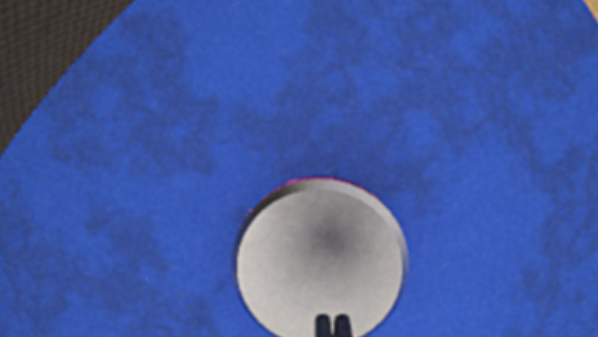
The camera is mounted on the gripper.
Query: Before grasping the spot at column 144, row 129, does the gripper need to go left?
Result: Yes.
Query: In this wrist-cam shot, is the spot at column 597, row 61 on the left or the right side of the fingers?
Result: Right.
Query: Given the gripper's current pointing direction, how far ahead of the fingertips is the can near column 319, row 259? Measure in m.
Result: 0.052 metres.
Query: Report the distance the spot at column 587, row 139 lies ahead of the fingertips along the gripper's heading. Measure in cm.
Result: 8.9 centimetres.
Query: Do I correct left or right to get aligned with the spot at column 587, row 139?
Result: Right.
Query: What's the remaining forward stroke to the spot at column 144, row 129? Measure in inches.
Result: 3.9 inches.
